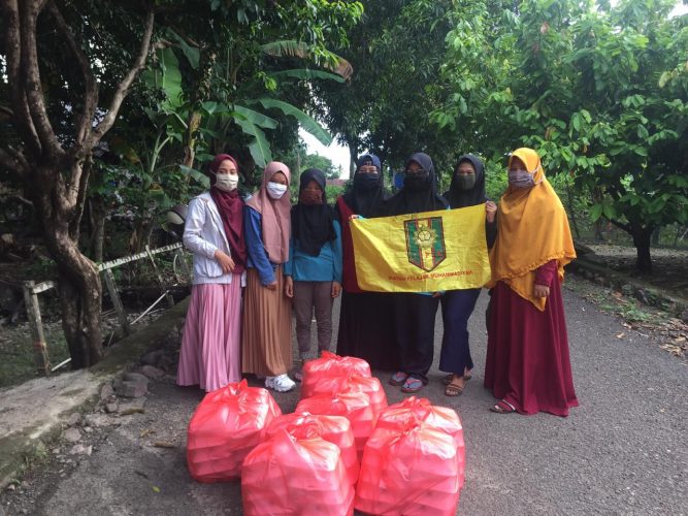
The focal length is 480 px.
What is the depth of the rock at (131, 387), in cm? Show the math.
Edge pixels: (113, 385), (148, 385)
True size ≈ 24.6 cm
Size in pixels = 148 - 113 = 35 px
Distance = focal length · true size / size in pixels = 480 · 24.6 / 35 = 337.4 cm
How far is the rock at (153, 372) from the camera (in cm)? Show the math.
Edge pixels: (140, 367), (162, 376)
True size ≈ 18.4 cm
Size in pixels = √((162 - 140)² + (376 - 367)²) = 24 px
Distance = focal length · true size / size in pixels = 480 · 18.4 / 24 = 368.0 cm
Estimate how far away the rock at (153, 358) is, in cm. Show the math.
Edge pixels: (142, 357), (161, 357)
True size ≈ 16.1 cm
Size in pixels = 161 - 142 = 19 px
Distance = focal length · true size / size in pixels = 480 · 16.1 / 19 = 406.7 cm
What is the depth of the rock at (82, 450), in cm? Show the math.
Edge pixels: (70, 450), (92, 452)
True size ≈ 12.5 cm
Size in pixels = √((92 - 70)² + (452 - 450)²) = 22 px
Distance = focal length · true size / size in pixels = 480 · 12.5 / 22 = 272.7 cm
